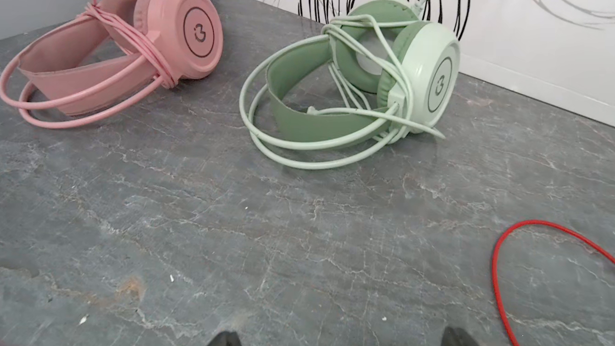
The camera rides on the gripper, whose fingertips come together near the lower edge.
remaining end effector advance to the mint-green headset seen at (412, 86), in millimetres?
Roughly 207 millimetres.
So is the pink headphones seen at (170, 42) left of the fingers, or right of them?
Left.
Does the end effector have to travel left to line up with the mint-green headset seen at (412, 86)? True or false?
False.
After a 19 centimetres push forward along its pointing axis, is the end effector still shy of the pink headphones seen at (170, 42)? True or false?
True.
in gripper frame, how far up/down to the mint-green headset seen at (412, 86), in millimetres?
26 millimetres up.
